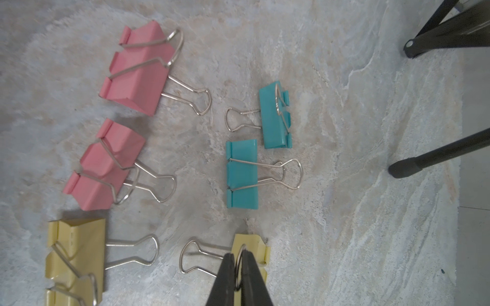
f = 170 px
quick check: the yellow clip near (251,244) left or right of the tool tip Right.
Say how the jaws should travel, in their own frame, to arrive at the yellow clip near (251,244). Right: 1.1 cm; down: 3.1 cm; forward: 3.5 cm.
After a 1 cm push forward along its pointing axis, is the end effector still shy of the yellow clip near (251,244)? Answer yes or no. Yes.
